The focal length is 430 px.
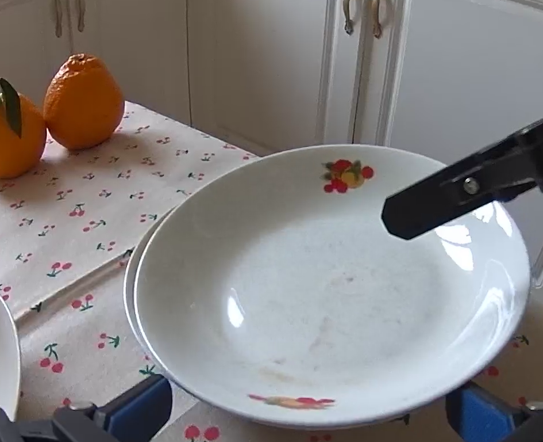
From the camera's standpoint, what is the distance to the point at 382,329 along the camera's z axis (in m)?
0.160

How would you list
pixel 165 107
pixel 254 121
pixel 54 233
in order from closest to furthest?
pixel 54 233
pixel 254 121
pixel 165 107

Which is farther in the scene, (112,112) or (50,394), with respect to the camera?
(112,112)

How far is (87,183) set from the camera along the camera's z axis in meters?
0.336

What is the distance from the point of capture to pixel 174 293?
17.2 centimetres

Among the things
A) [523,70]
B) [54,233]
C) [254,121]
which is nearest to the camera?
[54,233]

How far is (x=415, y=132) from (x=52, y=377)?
2.696 ft

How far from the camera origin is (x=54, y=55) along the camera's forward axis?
962 mm

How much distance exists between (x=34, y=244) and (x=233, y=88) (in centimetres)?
100.6

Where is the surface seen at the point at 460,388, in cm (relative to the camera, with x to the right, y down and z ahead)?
(5.6, 4.9, 11.0)

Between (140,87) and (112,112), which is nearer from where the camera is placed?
(112,112)

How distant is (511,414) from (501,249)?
0.089 metres

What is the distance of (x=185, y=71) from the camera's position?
1.293m

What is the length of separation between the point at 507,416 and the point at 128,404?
98mm

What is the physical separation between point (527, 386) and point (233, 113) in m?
1.160

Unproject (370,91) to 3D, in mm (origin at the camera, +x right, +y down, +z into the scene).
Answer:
(207, -283, 878)

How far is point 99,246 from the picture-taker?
0.266 meters

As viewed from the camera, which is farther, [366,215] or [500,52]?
[500,52]

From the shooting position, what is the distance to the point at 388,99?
2.811ft

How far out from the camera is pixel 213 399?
4.79 inches

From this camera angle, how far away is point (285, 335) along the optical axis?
0.162 metres

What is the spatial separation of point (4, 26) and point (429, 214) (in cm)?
110.1

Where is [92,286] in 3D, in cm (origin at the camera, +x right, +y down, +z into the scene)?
(-10.6, 3.5, 23.4)
